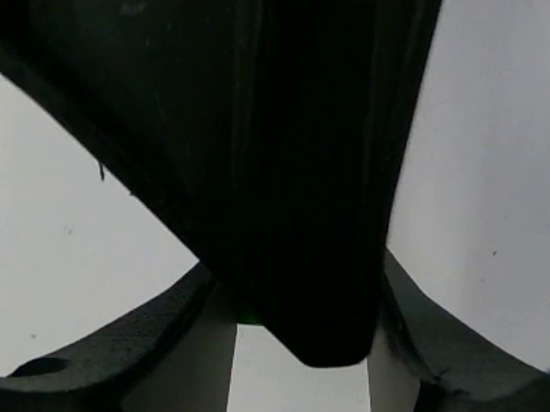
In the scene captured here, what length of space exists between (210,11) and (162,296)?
0.170ft

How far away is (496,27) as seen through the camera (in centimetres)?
39.3

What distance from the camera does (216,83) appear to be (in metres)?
0.089

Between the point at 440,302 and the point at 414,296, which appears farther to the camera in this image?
the point at 440,302

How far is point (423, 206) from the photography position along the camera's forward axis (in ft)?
1.244

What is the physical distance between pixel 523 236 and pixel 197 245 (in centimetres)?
30.4

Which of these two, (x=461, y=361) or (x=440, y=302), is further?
(x=440, y=302)

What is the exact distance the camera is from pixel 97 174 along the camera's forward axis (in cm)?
48.1

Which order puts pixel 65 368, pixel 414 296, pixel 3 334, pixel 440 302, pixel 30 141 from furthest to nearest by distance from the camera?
pixel 30 141, pixel 3 334, pixel 440 302, pixel 414 296, pixel 65 368

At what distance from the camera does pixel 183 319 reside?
0.097m

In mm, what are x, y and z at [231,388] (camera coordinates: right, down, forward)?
(-28, 120, 394)

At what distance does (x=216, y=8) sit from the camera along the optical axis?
0.283ft

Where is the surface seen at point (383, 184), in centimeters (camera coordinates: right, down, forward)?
(1.8, -0.3, 9.6)

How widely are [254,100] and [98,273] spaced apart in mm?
394

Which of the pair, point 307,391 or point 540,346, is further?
point 307,391

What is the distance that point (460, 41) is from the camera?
1.313ft

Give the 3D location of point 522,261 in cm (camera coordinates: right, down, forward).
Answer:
(15.0, 3.4, 34.8)

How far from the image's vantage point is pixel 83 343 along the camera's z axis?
0.291 feet

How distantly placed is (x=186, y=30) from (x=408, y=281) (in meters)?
0.063

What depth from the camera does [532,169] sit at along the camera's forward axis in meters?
0.360

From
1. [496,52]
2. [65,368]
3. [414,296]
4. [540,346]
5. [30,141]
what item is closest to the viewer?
[65,368]
